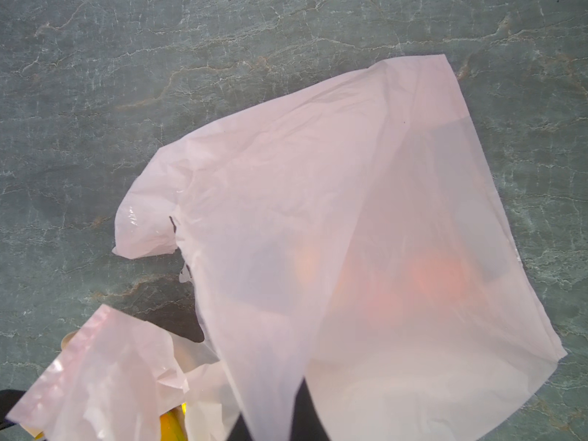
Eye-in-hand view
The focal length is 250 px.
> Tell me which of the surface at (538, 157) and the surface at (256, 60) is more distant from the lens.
The surface at (256, 60)
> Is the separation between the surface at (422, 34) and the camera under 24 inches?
Yes
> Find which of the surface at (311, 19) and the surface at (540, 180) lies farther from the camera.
The surface at (311, 19)
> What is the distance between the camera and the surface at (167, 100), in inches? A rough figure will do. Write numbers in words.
Fourteen inches
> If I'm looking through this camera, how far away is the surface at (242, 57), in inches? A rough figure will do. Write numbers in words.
Thirteen inches
